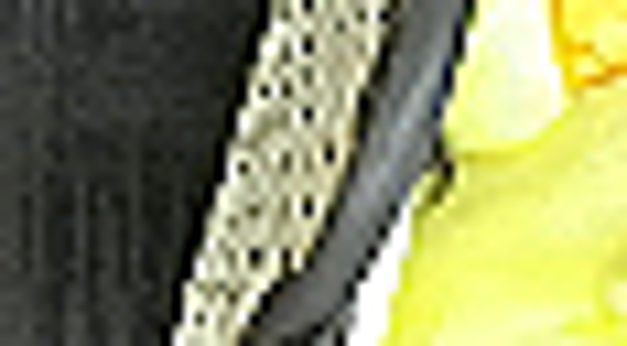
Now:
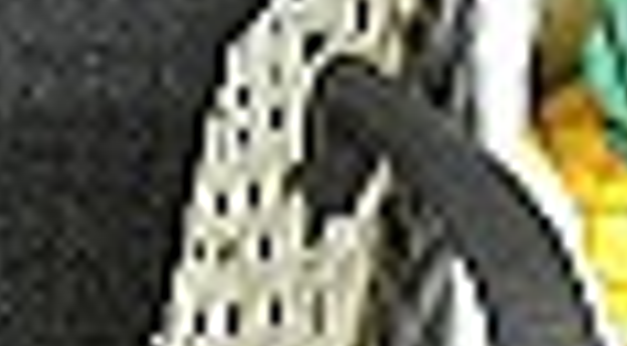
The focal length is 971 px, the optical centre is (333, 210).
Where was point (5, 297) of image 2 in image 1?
[154, 53]
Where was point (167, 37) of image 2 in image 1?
out of view
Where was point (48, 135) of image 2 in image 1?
out of view
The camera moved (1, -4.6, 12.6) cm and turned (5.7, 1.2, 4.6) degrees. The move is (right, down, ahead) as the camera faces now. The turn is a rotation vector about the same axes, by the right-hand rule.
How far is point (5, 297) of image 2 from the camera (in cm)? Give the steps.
In image 1: (154, 53)
Lens distortion: small
With the camera's turn undone = (154, 53) rotated by (-5.7, -1.2, -4.6) degrees = (127, 166)
Parallax in y = 166 - 297 = -131 px
Pixels from centre = 166 - 210 = -44 px
Depth = (focal length · move down - pixels from centre · move ahead) / parallax = (971 · (-4.6) - (-44) · 12.6) / (-131) = (-4466.6 - (-554.4)) / (-131) = -3912.2 / (-131) = 29.9 cm
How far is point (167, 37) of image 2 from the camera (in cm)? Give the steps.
In image 1: out of view, so can't triangulate
Depth ≈ 31.9 cm
